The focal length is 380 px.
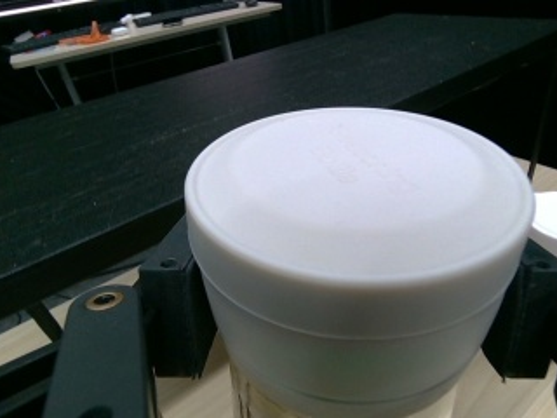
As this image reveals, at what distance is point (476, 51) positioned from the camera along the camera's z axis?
0.28 metres

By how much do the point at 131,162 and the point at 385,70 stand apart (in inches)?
7.26

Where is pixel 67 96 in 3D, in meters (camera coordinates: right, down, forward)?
(-1.001, -0.534, 1.860)

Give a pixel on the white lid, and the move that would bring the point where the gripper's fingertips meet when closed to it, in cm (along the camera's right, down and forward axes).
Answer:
(357, 201), offset (-0.4, -0.9, -4.9)

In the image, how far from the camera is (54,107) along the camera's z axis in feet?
6.24

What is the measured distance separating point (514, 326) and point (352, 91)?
0.642 ft

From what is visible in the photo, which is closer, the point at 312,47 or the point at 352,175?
the point at 352,175

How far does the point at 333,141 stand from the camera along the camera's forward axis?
0.259 feet

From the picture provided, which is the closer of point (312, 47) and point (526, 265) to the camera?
point (526, 265)

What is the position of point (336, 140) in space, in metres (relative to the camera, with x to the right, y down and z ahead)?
(0.012, -0.015, 0.080)

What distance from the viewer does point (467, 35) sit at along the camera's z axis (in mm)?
314

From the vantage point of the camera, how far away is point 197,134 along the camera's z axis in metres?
0.21

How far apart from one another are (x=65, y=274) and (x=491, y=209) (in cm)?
14.2

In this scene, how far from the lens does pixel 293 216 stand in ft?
0.20

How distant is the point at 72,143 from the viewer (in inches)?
9.03

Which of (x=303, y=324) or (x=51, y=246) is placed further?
(x=51, y=246)

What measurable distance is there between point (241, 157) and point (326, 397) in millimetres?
48

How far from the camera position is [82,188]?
177mm
